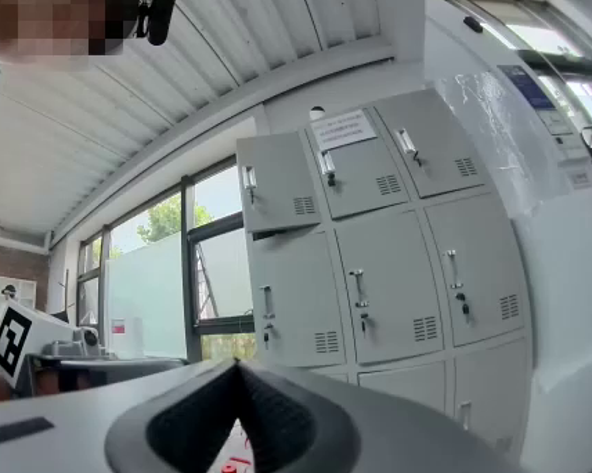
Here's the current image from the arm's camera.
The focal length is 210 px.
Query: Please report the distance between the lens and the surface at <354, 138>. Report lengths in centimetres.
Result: 76 cm
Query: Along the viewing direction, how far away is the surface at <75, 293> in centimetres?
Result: 202 cm
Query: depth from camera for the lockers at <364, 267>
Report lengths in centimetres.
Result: 64 cm
